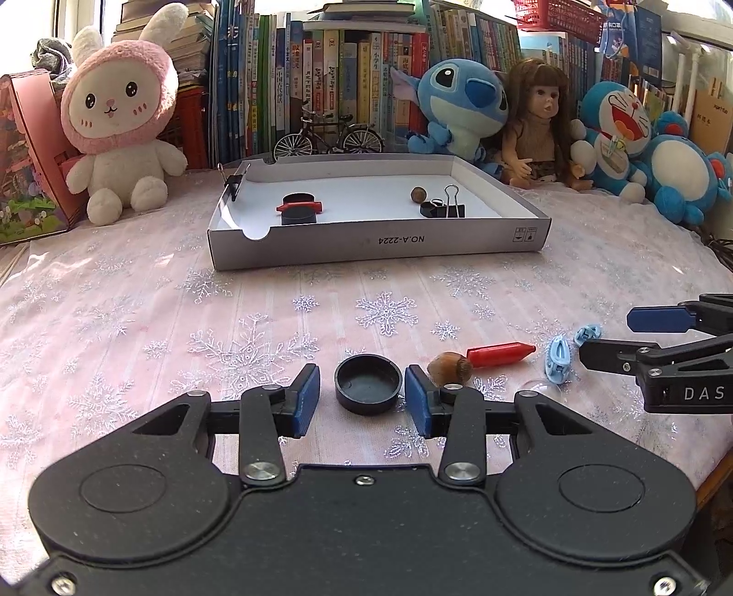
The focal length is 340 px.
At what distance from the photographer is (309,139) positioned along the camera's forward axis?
501 millimetres

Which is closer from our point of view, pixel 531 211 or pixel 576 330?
pixel 576 330

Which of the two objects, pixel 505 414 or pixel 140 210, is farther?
pixel 140 210

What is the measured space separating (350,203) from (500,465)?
0.30m

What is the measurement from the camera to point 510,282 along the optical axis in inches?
10.16

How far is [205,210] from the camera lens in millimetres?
346

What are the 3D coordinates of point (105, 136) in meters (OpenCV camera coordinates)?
(-0.314, -0.184, 0.294)

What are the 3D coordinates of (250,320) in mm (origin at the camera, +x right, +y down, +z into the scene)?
(-73, 20, 210)

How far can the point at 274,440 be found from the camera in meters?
0.07

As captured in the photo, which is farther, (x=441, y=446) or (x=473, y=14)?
(x=473, y=14)

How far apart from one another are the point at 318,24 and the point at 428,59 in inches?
7.39

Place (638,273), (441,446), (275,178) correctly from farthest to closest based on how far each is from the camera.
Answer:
(275,178) → (638,273) → (441,446)

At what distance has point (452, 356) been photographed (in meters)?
0.17

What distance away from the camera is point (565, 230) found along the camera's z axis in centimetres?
35.5

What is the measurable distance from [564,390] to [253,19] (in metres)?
0.58

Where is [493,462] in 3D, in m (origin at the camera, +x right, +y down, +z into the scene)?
(0.059, 0.080, 0.135)

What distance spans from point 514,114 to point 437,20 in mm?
245

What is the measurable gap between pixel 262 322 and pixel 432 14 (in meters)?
0.61

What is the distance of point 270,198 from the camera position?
375 mm

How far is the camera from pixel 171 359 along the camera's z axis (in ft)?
0.58

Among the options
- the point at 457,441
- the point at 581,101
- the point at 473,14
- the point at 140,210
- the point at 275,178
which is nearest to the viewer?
the point at 457,441

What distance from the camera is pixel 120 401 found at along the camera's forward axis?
0.15 m

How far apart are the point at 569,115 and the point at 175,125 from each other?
0.65m
